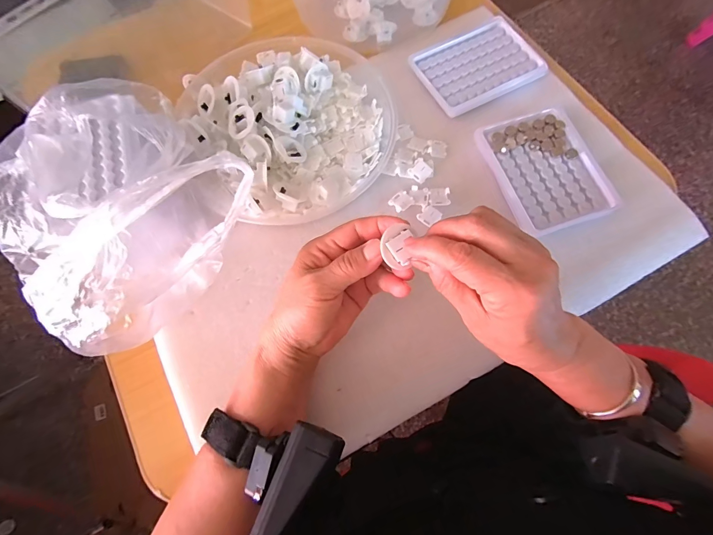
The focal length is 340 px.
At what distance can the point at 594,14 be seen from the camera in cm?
141.4

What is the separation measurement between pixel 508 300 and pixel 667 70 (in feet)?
5.710

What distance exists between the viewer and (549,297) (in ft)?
0.651

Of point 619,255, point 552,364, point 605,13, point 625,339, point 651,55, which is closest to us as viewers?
point 552,364

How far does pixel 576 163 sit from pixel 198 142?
0.381 metres

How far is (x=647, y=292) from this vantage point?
3.386 feet

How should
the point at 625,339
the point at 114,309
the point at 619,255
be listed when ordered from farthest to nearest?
the point at 625,339 > the point at 619,255 > the point at 114,309

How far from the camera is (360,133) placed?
359 mm

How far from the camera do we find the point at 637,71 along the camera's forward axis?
4.293 ft

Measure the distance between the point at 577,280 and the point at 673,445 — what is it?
145 mm

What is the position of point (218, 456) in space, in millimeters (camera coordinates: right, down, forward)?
(-97, 132, 239)

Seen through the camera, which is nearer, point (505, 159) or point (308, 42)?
point (505, 159)

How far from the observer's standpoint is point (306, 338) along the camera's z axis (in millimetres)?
255

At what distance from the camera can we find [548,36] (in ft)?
4.528

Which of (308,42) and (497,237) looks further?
(308,42)

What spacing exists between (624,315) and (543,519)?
2.982 ft

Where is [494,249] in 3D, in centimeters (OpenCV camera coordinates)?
(8.2, -1.0, 20.2)

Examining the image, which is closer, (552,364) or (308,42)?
(552,364)

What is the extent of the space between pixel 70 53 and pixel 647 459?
0.702 metres

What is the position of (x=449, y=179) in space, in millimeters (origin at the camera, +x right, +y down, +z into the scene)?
(99, -94, 361)

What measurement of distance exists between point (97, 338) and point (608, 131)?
1.644 feet

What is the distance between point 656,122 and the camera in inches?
47.80

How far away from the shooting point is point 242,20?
0.465 metres
